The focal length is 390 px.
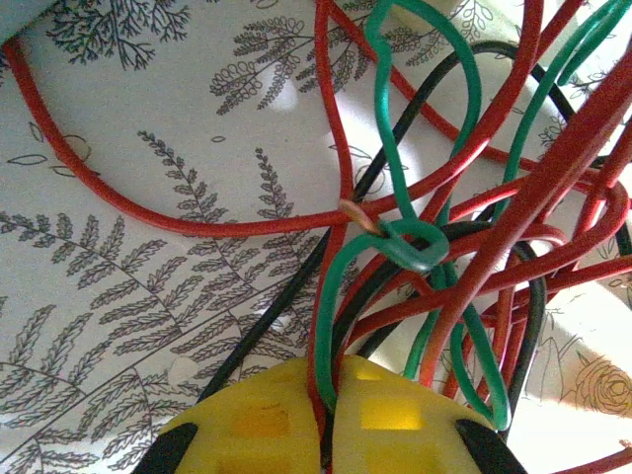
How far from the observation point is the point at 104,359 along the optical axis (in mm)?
88

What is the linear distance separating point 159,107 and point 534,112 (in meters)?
0.104

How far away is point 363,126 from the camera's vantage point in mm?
105

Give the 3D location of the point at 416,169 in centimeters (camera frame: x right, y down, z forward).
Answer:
(2.7, -1.9, 10.7)

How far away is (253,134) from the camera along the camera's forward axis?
0.098m

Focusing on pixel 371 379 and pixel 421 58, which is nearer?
pixel 371 379

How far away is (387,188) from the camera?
105mm

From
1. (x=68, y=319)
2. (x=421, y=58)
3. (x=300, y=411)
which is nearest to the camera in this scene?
(x=300, y=411)

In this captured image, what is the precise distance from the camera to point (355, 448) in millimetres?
56

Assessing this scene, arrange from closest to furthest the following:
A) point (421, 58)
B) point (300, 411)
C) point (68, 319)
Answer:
point (300, 411)
point (68, 319)
point (421, 58)

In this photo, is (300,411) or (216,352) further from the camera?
(216,352)

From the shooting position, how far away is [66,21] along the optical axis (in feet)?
0.298

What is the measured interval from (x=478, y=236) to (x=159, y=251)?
72 mm

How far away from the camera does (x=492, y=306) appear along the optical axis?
4.14 inches

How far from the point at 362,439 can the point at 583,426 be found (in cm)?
9.4

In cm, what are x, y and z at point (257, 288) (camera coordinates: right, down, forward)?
(-1.6, 1.3, 9.6)

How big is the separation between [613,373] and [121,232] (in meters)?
0.146

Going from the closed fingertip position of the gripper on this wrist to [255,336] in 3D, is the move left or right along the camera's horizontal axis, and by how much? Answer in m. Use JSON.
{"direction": "left", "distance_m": 0.018}

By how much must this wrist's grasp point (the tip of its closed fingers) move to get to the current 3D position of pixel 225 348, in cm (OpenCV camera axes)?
(-2.5, -0.7, 0.0)

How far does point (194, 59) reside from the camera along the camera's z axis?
0.316 feet

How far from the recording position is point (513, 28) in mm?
117

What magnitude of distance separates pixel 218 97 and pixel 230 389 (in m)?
0.069

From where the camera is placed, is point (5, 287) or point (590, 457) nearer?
point (5, 287)

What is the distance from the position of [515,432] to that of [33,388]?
0.124 m

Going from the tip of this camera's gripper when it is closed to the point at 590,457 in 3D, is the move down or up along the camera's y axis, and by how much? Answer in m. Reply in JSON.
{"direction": "down", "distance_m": 0.031}

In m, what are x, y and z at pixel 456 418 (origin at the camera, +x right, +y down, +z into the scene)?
(0.023, 0.030, 0.063)

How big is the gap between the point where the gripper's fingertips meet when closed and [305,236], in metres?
0.036
